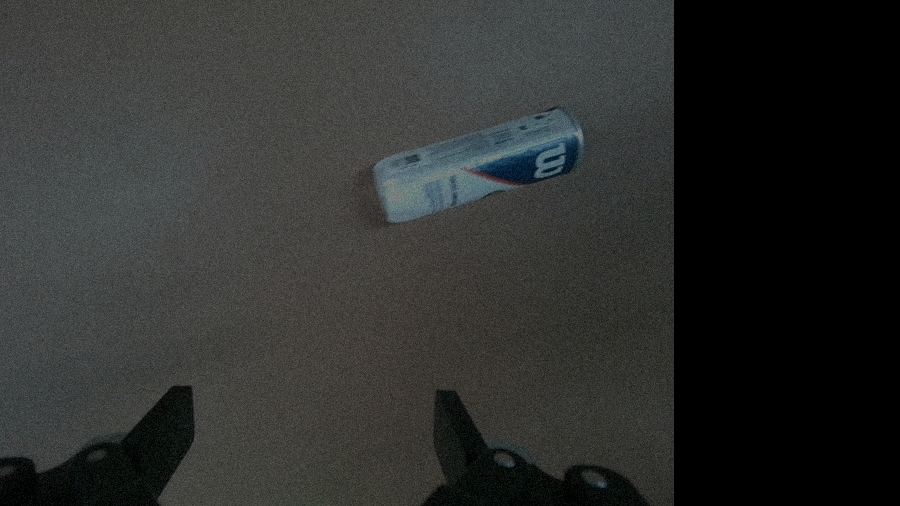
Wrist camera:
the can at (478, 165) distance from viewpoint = 16.6 inches
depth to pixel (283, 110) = 18.8 inches
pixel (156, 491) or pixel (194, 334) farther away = pixel (194, 334)
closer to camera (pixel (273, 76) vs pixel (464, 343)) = pixel (273, 76)
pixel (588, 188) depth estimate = 19.8 inches
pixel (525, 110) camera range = 18.9 inches
